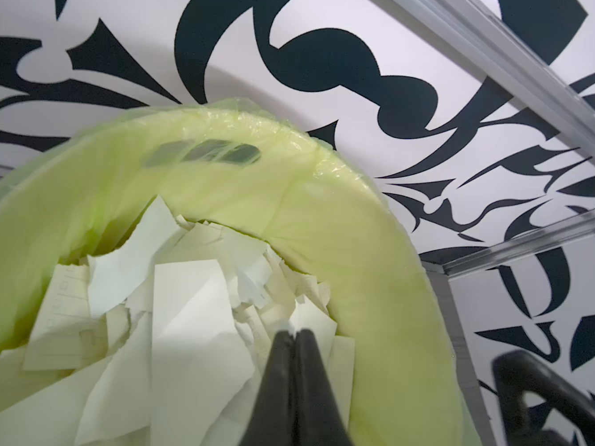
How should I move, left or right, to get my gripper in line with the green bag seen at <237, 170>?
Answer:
left
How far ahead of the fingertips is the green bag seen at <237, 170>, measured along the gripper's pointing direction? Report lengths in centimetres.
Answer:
14.8 centimeters
